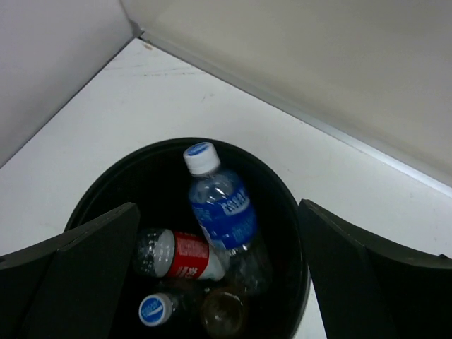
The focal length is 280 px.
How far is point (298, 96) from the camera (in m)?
0.600
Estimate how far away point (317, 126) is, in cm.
59.9
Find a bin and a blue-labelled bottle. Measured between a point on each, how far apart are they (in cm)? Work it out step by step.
Bin: pixel (151, 178), depth ≈ 32.9 cm
Blue-labelled bottle: pixel (222, 206), depth ≈ 29.9 cm
Offset across the image ≈ 8.9 cm
Depth offset = 32.9 - 29.9 = 3.0 cm
Total distance = √(offset across the image² + depth offset²) = √(8.9² + 3.0²) = 9.4 cm
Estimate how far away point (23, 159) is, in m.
0.643
